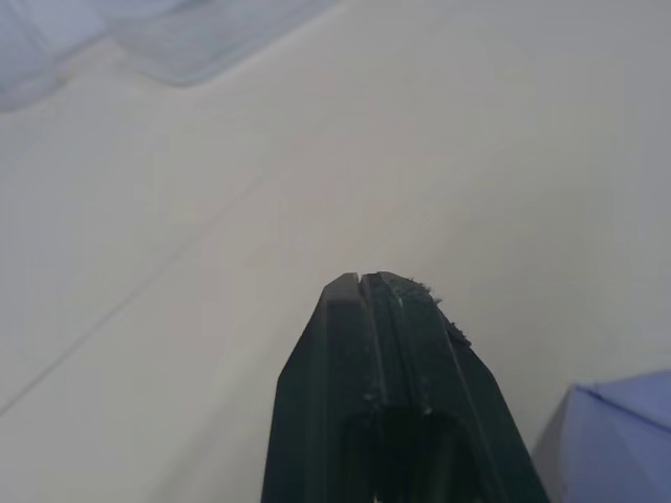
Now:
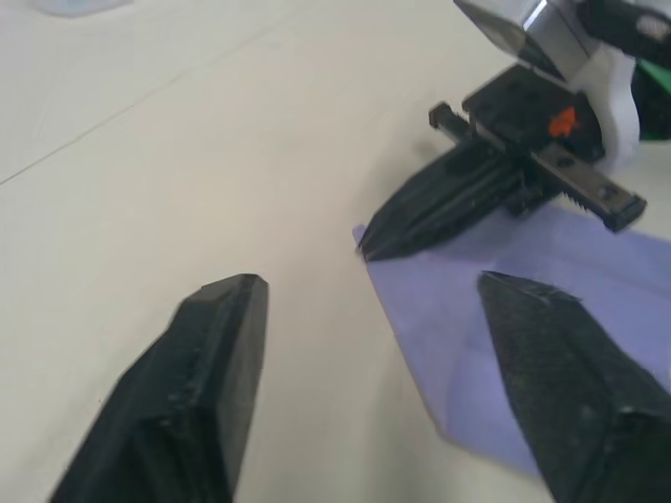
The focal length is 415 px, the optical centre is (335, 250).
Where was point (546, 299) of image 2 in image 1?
on the gripper
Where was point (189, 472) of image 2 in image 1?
on the gripper
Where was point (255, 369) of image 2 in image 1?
on the gripper
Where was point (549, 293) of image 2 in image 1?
on the gripper
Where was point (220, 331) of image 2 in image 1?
on the gripper
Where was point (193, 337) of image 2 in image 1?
on the gripper
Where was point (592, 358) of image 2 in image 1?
on the gripper
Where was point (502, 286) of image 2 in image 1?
on the gripper
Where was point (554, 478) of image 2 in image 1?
on the gripper
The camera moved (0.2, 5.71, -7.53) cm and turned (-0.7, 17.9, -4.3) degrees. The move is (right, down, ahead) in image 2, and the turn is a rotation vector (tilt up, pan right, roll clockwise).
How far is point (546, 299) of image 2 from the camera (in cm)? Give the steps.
In image 1: it moves with the camera, so can't triangulate
Depth by eye ≈ 7.4 cm
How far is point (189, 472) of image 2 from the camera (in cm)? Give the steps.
In image 1: it moves with the camera, so can't triangulate
Depth by eye ≈ 5.8 cm
